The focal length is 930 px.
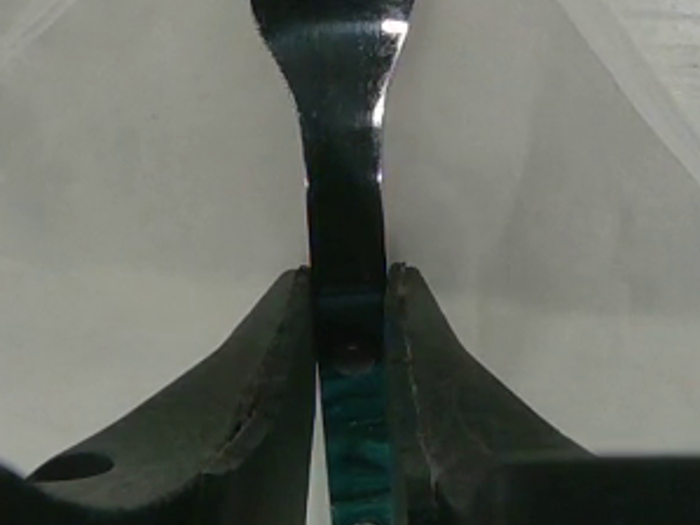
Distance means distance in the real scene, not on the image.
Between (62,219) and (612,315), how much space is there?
0.312 ft

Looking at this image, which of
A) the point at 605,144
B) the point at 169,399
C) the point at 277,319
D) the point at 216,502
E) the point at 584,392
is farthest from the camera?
the point at 584,392

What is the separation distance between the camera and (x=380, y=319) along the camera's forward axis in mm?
146

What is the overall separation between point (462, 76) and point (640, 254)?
4.3 cm

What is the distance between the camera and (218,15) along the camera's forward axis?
13.4 centimetres

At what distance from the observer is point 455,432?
3.26 inches

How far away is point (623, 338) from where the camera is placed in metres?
0.160

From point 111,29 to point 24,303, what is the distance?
0.059 metres

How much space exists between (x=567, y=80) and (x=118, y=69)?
0.068 meters

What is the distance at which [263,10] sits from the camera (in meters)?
0.119

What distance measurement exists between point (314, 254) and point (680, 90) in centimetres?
5.9

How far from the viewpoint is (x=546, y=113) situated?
0.450ft

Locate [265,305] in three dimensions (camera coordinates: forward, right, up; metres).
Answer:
(0.125, -0.011, -0.006)

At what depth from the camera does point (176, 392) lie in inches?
3.78

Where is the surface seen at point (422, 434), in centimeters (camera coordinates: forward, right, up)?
(8.3, 0.6, -1.5)

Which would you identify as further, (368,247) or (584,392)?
(584,392)

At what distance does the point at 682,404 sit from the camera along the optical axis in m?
0.167

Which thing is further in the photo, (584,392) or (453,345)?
(584,392)

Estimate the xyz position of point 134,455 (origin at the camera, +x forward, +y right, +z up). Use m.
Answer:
(0.079, -0.018, -0.016)

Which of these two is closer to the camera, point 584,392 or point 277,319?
point 277,319

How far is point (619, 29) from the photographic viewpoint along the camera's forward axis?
0.128 meters

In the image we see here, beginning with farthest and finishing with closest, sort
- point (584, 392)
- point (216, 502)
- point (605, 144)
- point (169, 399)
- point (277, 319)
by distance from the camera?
point (584, 392) → point (605, 144) → point (277, 319) → point (169, 399) → point (216, 502)
